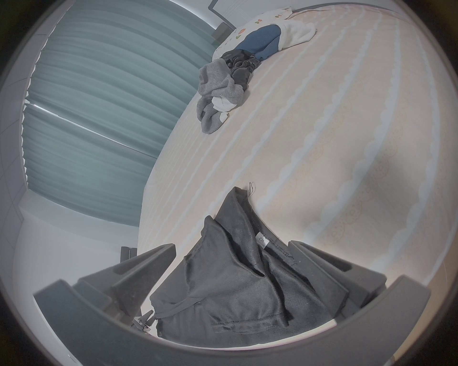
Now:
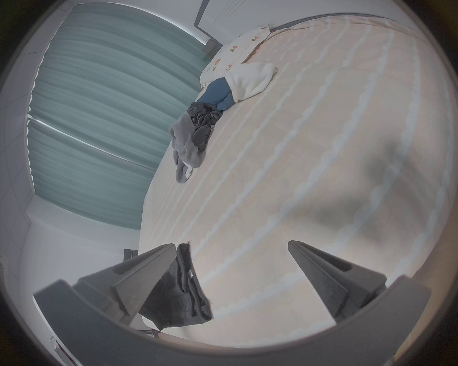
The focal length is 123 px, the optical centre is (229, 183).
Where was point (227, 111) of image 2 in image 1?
[268, 59]
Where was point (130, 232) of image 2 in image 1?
[127, 228]
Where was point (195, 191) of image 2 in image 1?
[245, 125]
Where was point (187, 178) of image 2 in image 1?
[221, 122]
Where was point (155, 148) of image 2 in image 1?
[158, 134]
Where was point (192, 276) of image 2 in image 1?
[267, 243]
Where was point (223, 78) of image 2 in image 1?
[271, 24]
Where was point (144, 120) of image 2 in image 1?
[148, 101]
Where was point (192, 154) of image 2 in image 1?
[237, 86]
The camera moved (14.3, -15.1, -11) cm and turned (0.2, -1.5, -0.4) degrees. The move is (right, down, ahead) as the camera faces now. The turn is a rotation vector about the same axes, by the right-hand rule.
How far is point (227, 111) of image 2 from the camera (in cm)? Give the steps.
In image 1: (268, 59)
Lens distortion: too large to triangulate
Estimated depth ≈ 38.7 cm
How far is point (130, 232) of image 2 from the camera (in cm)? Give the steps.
In image 1: (127, 228)
Lens distortion: too large to triangulate
Estimated depth ≈ 207.4 cm
